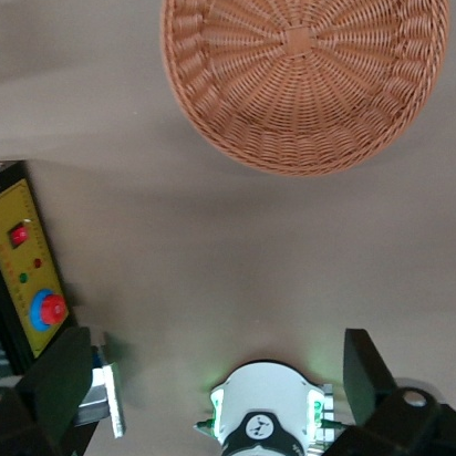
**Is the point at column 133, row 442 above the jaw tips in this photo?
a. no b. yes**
a.

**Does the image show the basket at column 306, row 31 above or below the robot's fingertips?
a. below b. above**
b.

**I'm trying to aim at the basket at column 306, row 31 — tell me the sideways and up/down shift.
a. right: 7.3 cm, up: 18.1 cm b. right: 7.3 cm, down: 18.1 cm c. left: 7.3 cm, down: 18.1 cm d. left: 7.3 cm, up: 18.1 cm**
a.

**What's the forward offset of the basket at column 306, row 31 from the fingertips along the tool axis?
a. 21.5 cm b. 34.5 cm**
b.

